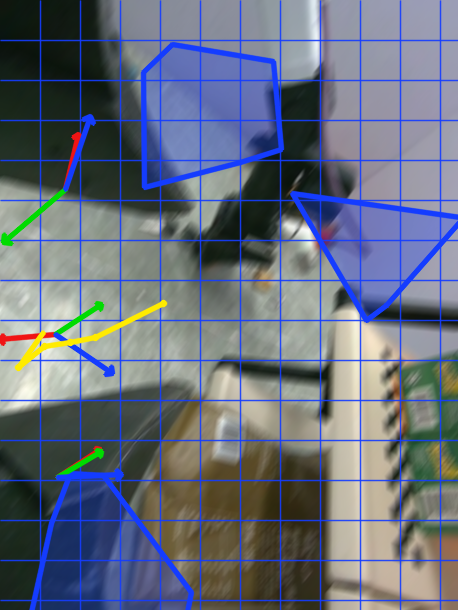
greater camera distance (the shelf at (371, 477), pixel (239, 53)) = pixel (239, 53)
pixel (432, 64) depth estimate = 72cm
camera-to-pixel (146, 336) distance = 48cm
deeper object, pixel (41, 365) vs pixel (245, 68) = pixel (245, 68)
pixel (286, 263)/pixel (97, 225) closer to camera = pixel (97, 225)
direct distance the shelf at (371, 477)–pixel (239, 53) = 79cm
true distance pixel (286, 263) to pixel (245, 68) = 41cm
